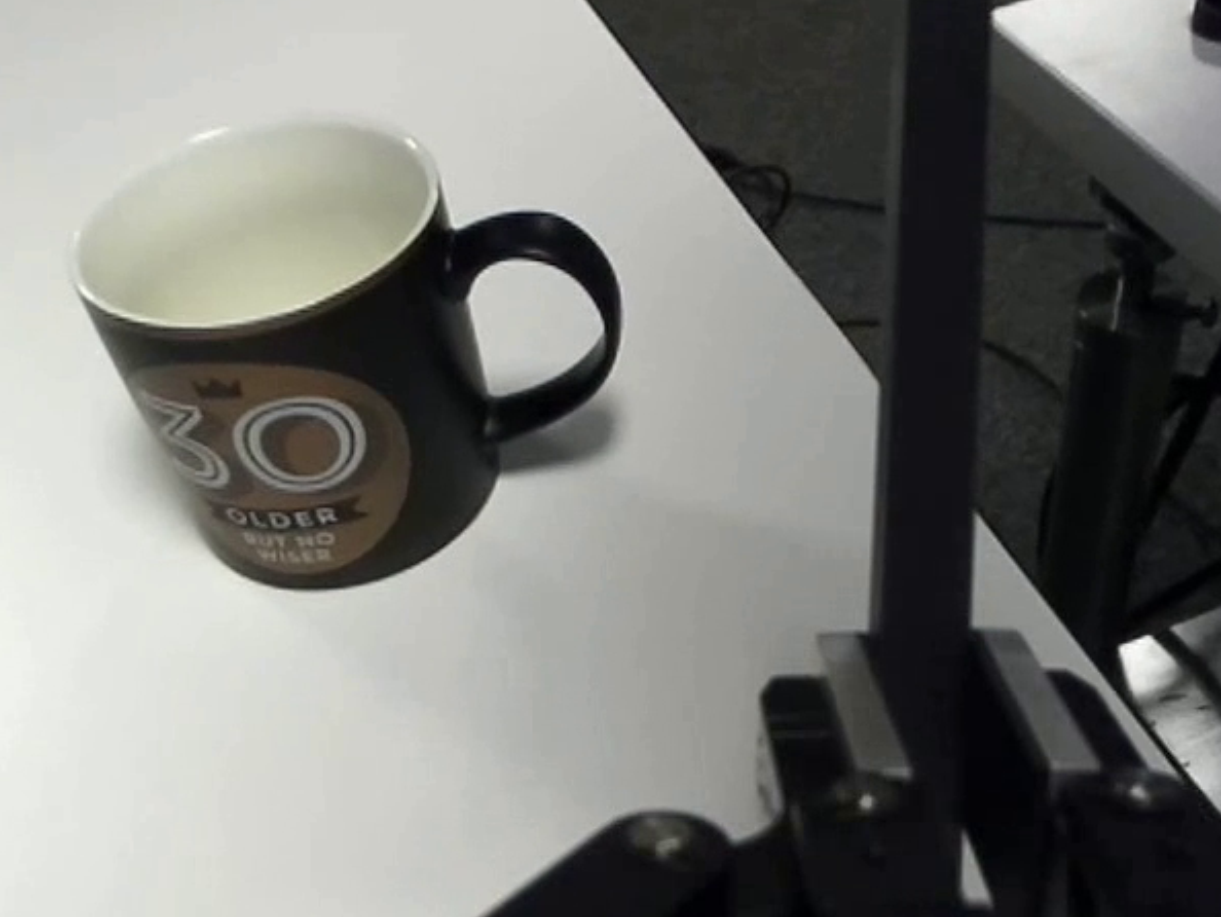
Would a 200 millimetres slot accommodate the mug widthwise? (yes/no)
yes
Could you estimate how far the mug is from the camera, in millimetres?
379
